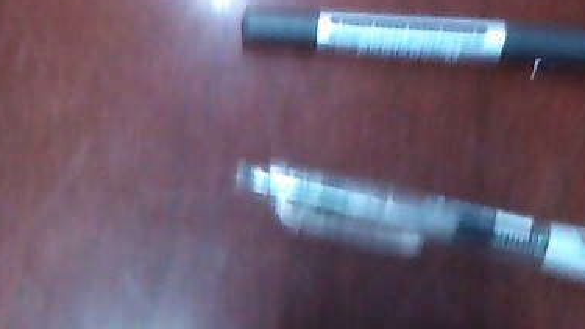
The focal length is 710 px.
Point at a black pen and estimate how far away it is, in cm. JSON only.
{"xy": [398, 36], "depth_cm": 21.6}
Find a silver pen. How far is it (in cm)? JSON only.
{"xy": [361, 212], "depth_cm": 20.2}
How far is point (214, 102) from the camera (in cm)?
21.5
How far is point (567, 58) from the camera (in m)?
0.212
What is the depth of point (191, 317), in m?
0.196
